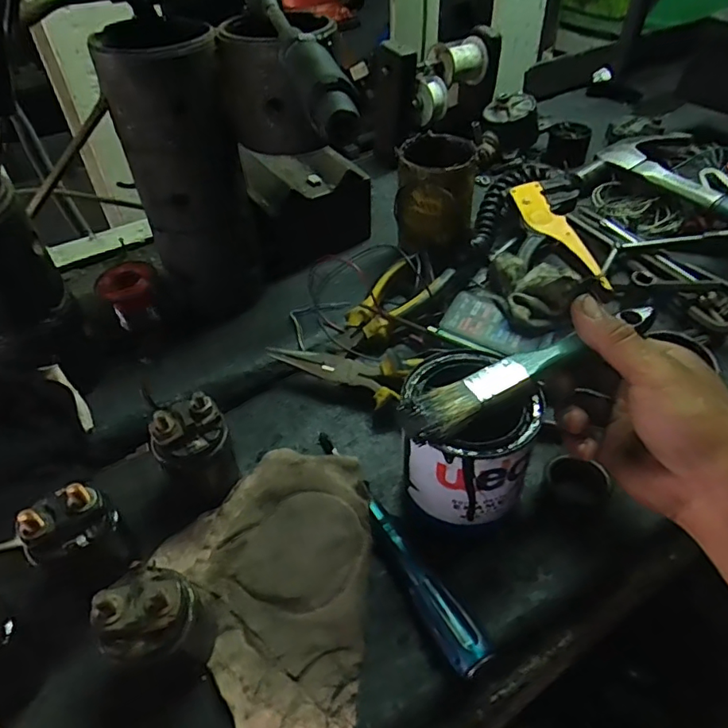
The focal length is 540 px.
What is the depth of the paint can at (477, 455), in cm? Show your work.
Edges: (465, 350), (465, 531)
True size parallel to the image plane ~ 11.8 cm
Size in pixels = 531 - 350 = 181 px
Depth = focal length * true size / size in pixels = 540 * 11.8 / 181 = 35.2 cm
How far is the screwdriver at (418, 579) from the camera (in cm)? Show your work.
Edges: (368, 503), (487, 662)
True size parallel to the image plane ~ 13.3 cm
Size in pixels = sqrt((487 - 368)**2 + (662 - 503)**2) = 199 px
Depth = focal length * true size / size in pixels = 540 * 13.3 / 199 = 36.1 cm
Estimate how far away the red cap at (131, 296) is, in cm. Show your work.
Edges: (129, 260), (129, 331)
True size parallel to the image plane ~ 6.4 cm
Size in pixels = 331 - 260 = 71 px
Depth = focal length * true size / size in pixels = 540 * 6.4 / 71 = 48.7 cm
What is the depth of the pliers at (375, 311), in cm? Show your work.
Edges: (342, 346), (454, 269)
True size parallel to the image plane ~ 12.5 cm
Size in pixels = sqrt((454 - 342)**2 + (346 - 269)**2) = 136 px
Depth = focal length * true size / size in pixels = 540 * 12.5 / 136 = 49.6 cm
